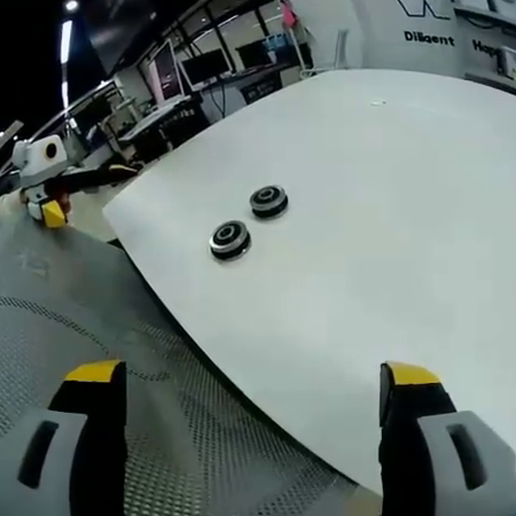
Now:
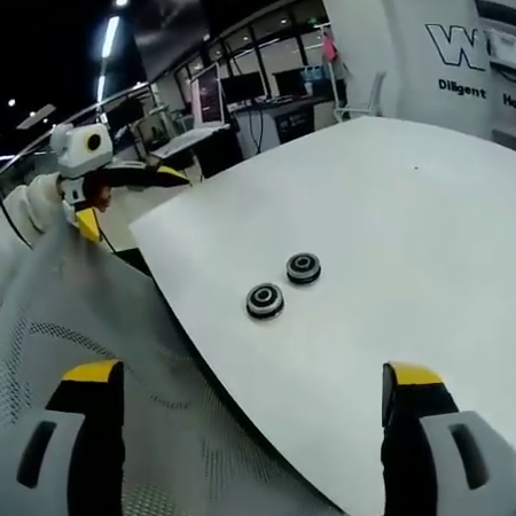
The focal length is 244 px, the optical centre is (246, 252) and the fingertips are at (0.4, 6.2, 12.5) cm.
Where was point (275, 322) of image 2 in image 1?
[241, 261]
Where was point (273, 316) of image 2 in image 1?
[239, 254]
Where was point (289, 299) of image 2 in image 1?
[255, 234]
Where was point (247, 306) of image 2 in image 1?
[210, 248]
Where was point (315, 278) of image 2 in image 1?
[282, 208]
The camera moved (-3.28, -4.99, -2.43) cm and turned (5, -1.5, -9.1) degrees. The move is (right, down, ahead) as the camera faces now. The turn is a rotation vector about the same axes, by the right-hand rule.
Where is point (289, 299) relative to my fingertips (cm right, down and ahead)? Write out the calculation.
In image 1: (255, 234)
Lens distortion: small
With the camera's turn undone = (255, 234) rotated by (-5, 1.5, 9.1) degrees = (262, 257)
Shift in y = 257 - 299 = -42 px
Pixels from centre = 257 - 252 = 5 px
Depth = (focal length * move down - pixels from centre * move ahead) / shift = (244 * (-4.99) - 5 * (-2.43)) / (-42) = (-1217.56 - (-12.15)) / (-42) = -1205.41 / (-42) = 28.7 cm
Right of the camera ≈ 5.2 cm
Down from the camera ≈ 5.7 cm
From the fingertips = (right, down, depth) - fingertips = (5.2, 5.7, 28.7) - (0.4, 6.2, 12.5) = (4.8, -0.5, 16.2) cm
If I closed now, would that point be between the fingertips? no
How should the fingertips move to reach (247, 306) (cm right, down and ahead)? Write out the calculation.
In image 1: (210, 248)
Lens distortion: small
With the camera's turn undone = (210, 248) rotated by (-5, 1.5, 9.1) degrees = (216, 264)
Shift in y = 264 - 306 = -42 px
Pixels from centre = 264 - 252 = 12 px
Depth = (focal length * move down - pixels from centre * move ahead) / shift = (244 * (-4.99) - 12 * (-2.43)) / (-42) = (-1217.56 - (-29.16)) / (-42) = -1188.4 / (-42) = 28.3 cm
Right of the camera = (x - centre x) * depth / focal length = (247 - 246) * 28.3 / 244 = 0.1 cm
Down from the camera = (y - centre y) * depth / focal length = (306 - 252) * 28.3 / 244 = 6.3 cm
From the fingertips = (right, down, depth) - fingertips = (0.1, 6.3, 28.3) - (0.4, 6.2, 12.5) = (-0.3, 0.1, 15.8) cm
If I closed now, would that point be between the fingertips? no
